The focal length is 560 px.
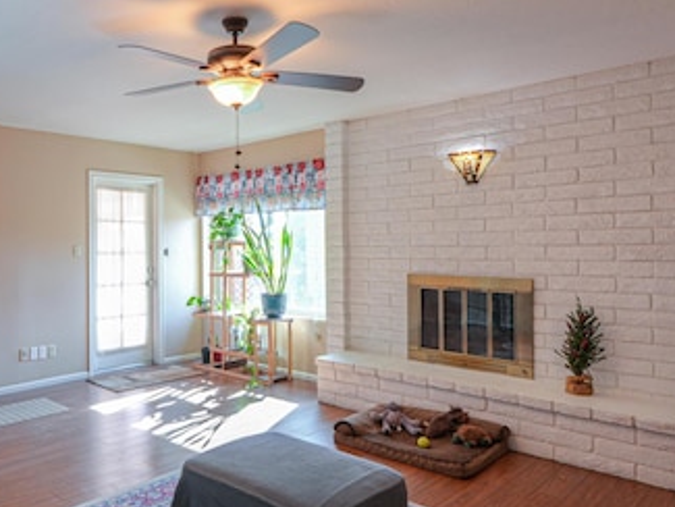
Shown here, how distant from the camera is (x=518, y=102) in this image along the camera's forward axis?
4.28 meters

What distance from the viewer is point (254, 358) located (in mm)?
5589

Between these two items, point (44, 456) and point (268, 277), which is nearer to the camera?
point (44, 456)

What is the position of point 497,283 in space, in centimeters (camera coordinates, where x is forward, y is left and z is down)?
(442, -111, 21)

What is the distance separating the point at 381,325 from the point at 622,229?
1.93 meters

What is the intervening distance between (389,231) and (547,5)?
94.5 inches

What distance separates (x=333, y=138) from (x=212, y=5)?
2708 mm

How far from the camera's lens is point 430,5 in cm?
270

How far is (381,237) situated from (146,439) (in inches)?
98.9

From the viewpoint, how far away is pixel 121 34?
2721mm

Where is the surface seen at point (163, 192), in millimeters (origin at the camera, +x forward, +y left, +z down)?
(6108, 1993, -694)

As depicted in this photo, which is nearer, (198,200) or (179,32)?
(179,32)

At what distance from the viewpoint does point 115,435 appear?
381 cm

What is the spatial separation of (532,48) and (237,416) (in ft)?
10.5

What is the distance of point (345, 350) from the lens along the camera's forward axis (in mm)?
5170

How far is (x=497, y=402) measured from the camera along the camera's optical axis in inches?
161

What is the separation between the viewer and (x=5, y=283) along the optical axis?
4.68 meters

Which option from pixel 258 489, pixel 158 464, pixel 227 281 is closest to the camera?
pixel 258 489

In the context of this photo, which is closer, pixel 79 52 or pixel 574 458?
pixel 79 52

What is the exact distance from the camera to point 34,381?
193 inches

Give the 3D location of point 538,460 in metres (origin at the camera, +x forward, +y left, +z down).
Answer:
(3.89, -1.22, 1.30)

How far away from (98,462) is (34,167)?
2.95 meters

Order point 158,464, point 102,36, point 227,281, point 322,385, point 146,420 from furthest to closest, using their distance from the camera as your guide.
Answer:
1. point 227,281
2. point 322,385
3. point 146,420
4. point 158,464
5. point 102,36
